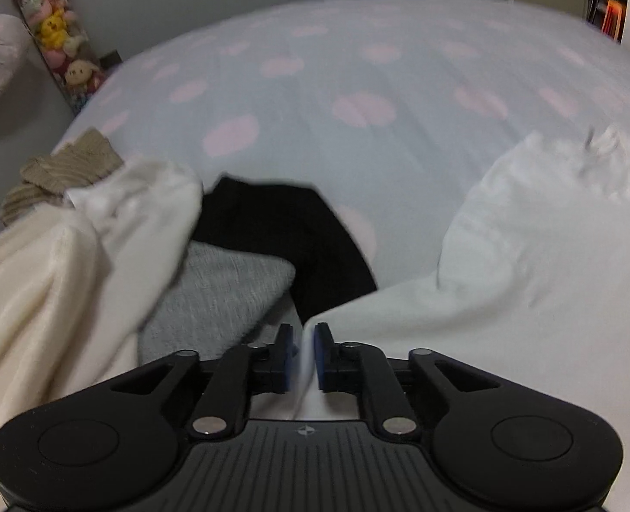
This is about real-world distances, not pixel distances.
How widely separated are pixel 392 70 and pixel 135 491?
45.7 cm

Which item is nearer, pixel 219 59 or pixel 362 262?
pixel 362 262

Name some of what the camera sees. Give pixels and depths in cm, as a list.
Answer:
- black garment (286, 234): 20.8 cm
- cream garment (44, 277): 10.9 cm
- grey knit (221, 299): 15.5 cm
- white T-shirt (520, 260): 19.4 cm

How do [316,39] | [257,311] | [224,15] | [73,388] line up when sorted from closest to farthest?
1. [73,388]
2. [257,311]
3. [316,39]
4. [224,15]

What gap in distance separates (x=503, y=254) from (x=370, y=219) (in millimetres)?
102

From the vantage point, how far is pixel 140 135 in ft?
1.234

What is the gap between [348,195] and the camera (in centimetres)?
25.3

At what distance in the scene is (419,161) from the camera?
0.264 metres

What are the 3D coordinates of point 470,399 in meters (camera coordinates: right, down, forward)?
(0.037, 0.034, 0.064)

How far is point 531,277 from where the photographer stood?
0.188 metres

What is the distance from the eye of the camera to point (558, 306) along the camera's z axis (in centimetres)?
17.3

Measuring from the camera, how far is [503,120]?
28.6 cm

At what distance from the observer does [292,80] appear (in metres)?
0.381

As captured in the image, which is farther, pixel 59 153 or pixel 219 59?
pixel 219 59

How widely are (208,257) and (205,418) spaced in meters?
0.128

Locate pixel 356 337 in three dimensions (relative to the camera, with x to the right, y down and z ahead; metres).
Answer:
(0.021, 0.041, 0.159)

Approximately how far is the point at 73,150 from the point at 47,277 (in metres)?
0.356

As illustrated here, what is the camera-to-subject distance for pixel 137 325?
0.129 m
